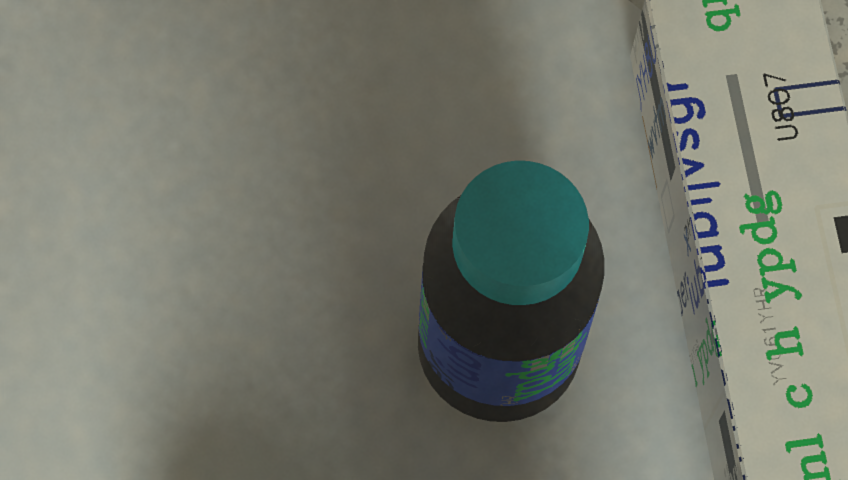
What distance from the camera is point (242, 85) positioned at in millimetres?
599

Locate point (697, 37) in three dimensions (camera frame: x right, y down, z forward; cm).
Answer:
(7.0, -5.2, 56.7)

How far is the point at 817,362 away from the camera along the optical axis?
53.7 cm

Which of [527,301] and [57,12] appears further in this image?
[57,12]

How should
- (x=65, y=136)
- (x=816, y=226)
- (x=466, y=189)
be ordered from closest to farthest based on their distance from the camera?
(x=466, y=189) → (x=816, y=226) → (x=65, y=136)

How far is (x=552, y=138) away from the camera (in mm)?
596

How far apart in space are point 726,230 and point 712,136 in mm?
25

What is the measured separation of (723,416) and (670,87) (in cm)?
8.5

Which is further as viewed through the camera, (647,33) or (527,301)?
(647,33)

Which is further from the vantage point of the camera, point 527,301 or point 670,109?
point 670,109

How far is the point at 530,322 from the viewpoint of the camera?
0.505 metres

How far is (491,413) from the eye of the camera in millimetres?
561

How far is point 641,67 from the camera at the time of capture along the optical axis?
0.589 meters

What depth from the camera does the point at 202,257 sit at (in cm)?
58.1

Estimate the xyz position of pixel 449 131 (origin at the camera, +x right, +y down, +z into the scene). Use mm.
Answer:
(7, -29, 596)

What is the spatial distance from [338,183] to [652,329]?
0.301ft

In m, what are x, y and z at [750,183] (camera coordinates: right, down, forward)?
(0.082, -0.014, 0.553)

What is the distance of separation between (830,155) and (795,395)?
64 mm

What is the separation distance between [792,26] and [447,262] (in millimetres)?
124

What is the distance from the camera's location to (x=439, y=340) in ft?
1.743

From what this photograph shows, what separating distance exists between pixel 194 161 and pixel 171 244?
2.4cm

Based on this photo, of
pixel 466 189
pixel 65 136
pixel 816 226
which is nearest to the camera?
pixel 466 189

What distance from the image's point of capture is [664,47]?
22.26 inches
